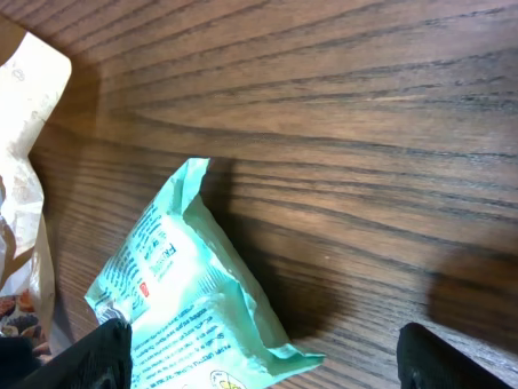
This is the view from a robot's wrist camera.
lateral correction for the green packet: Left by 3 cm.
the green packet depth value: 12 cm.
